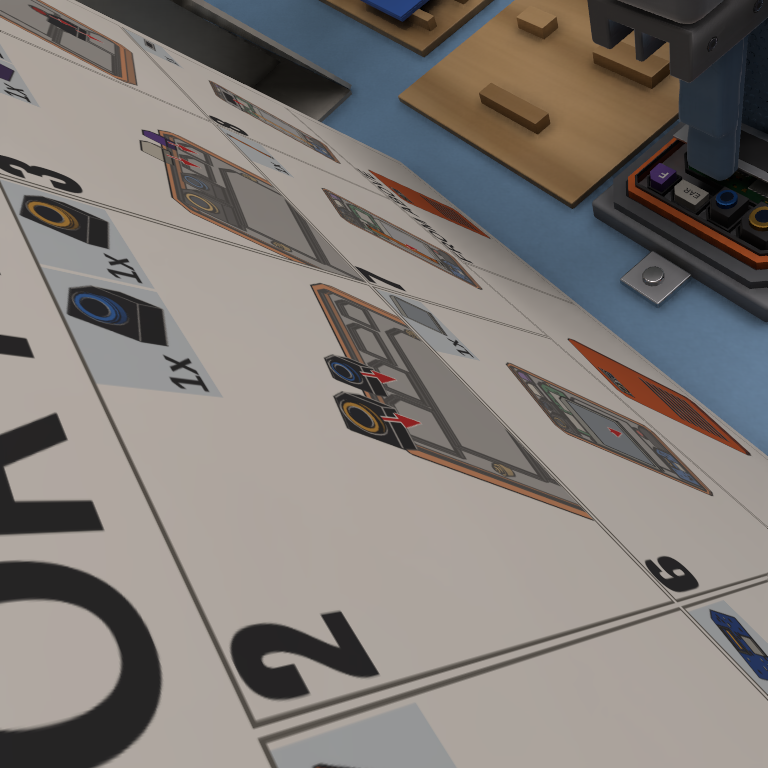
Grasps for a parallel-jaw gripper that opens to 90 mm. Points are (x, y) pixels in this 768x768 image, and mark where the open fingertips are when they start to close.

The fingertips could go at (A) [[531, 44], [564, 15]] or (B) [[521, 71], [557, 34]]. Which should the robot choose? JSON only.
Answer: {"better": "A", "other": "slips"}

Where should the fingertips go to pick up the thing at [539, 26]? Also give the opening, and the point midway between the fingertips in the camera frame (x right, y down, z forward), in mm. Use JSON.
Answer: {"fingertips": [[517, 43], [558, 6]], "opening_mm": 35, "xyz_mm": [97, -225, 450]}

